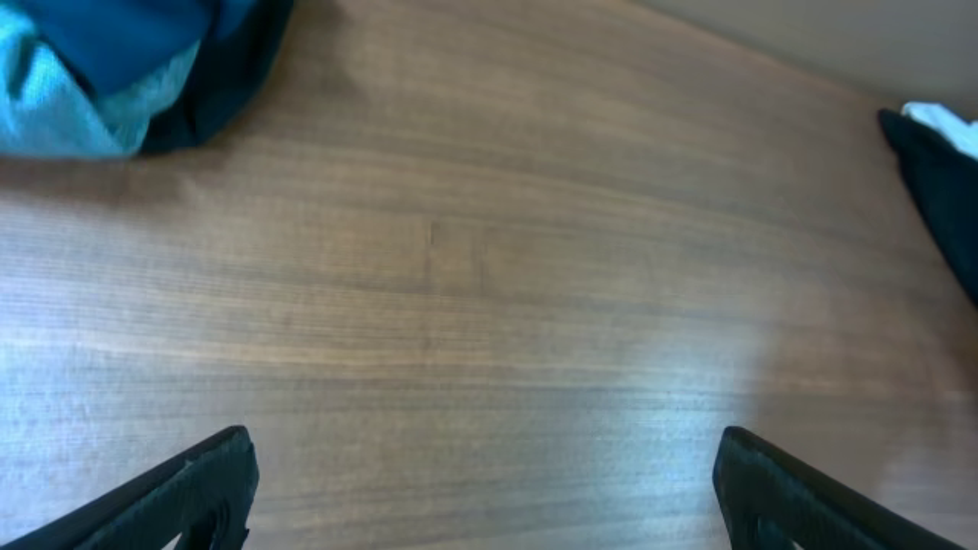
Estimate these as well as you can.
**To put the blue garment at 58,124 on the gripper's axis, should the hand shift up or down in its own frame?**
Shift up.

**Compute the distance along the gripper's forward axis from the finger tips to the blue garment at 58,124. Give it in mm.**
About 130 millimetres along the axis.

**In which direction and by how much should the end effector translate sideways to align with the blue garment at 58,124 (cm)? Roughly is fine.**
Probably 17 centimetres left.

